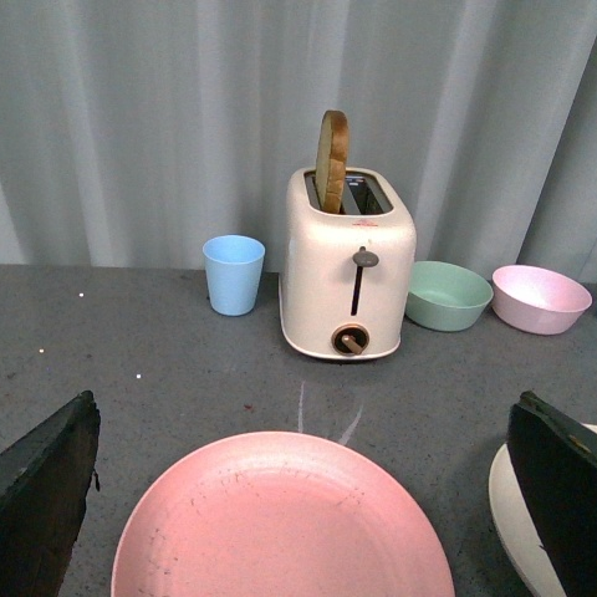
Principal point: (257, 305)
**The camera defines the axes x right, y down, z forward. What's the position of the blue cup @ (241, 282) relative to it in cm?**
(-1.8, -2.7, 60.5)

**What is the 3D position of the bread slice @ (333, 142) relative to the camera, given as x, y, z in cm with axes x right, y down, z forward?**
(8.0, -16.9, 51.2)

